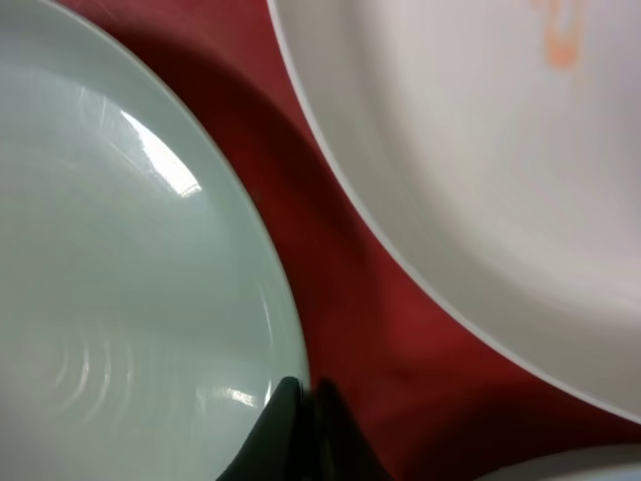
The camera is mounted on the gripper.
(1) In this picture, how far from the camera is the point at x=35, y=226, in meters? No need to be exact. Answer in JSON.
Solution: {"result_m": 0.11}
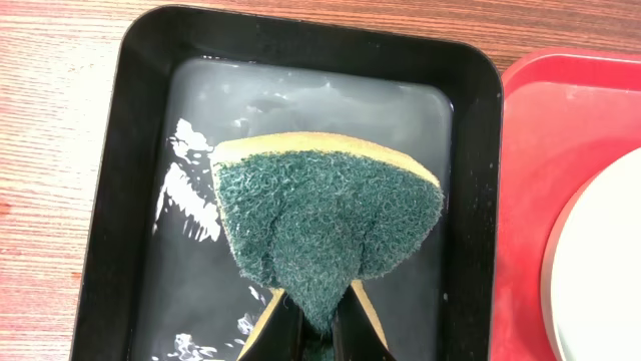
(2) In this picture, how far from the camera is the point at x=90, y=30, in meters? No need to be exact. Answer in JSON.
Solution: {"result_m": 0.19}
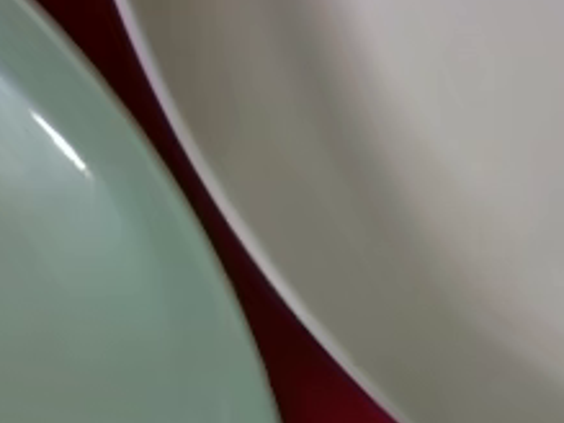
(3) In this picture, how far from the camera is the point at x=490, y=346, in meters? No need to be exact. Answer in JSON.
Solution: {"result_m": 0.09}
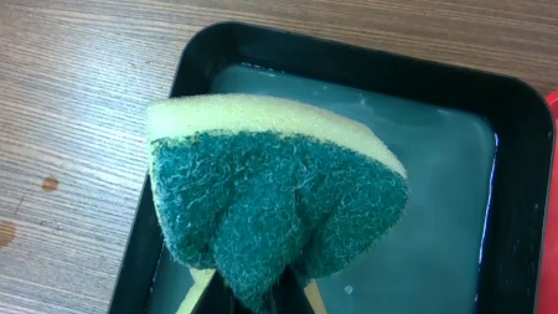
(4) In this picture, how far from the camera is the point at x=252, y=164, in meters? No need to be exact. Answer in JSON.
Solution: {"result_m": 0.07}
